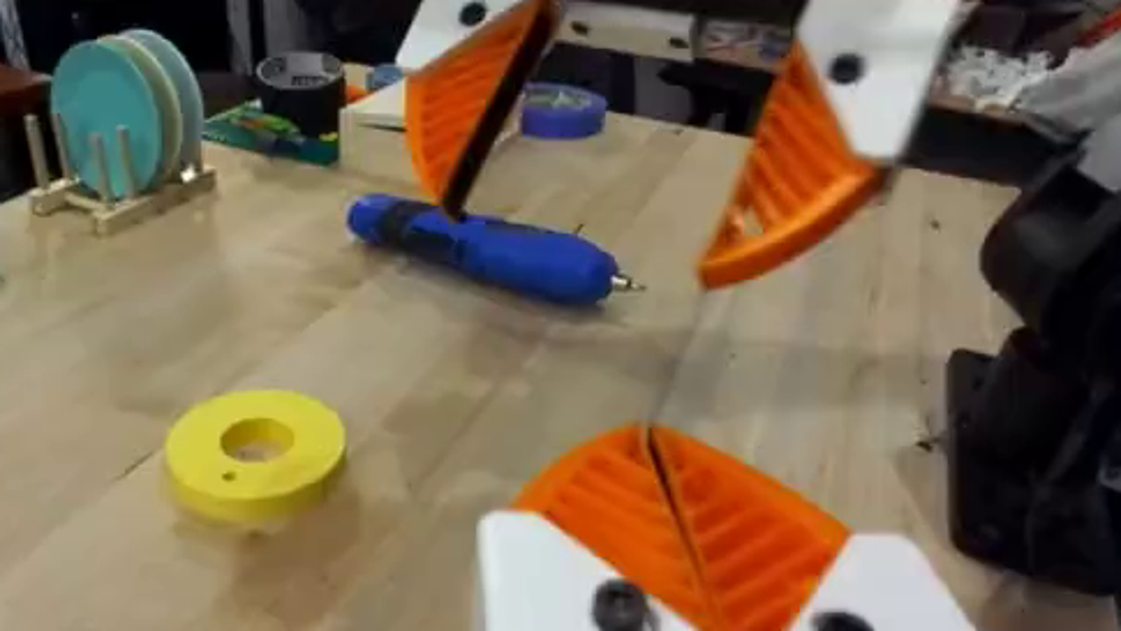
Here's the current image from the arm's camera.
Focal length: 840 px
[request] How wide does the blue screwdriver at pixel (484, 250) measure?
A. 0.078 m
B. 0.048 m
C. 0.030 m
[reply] B
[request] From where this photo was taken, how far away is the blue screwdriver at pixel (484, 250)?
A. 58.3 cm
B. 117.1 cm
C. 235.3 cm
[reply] A
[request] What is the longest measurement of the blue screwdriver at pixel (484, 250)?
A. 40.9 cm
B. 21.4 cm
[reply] B
